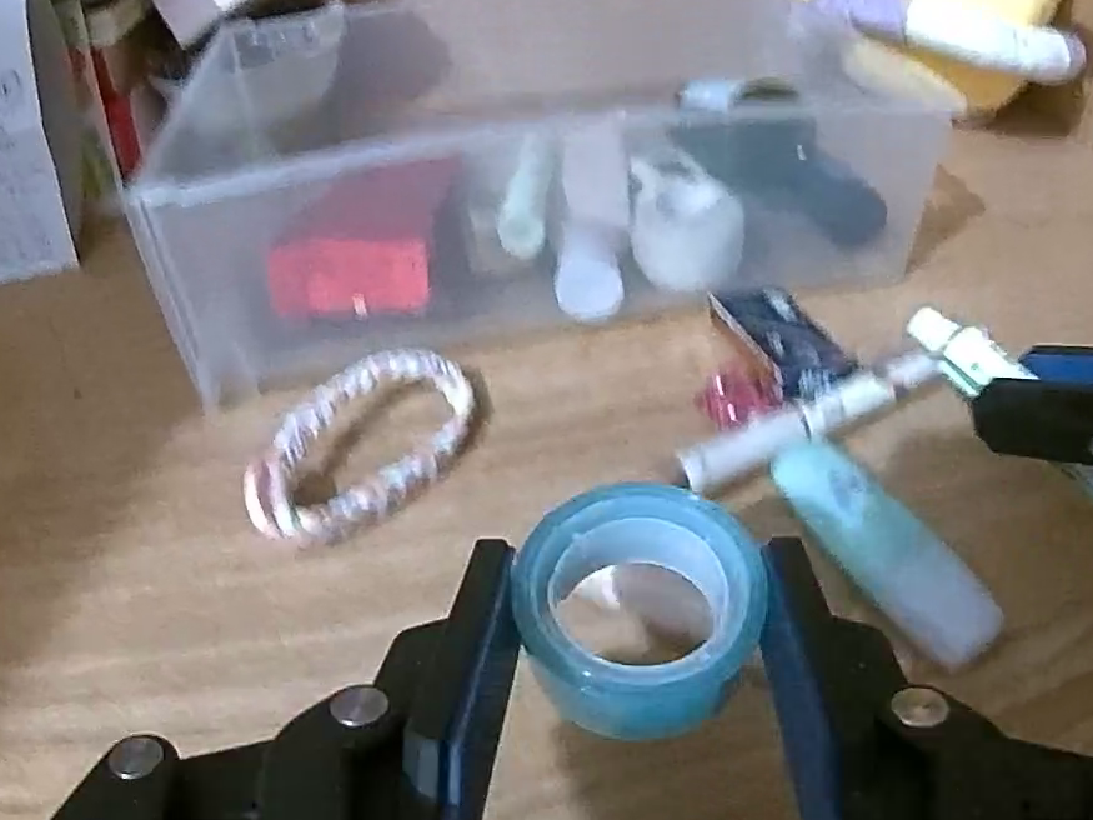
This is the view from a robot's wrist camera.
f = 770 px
1. From this photo, how wide is the tape roll at (666,528)?
(A) 9 mm
(B) 18 mm
(C) 4 mm
(D) 38 mm
D
2. What distance is the tape roll at (666,528) from the camera at?
(A) 572 mm
(B) 263 mm
(C) 121 mm
C
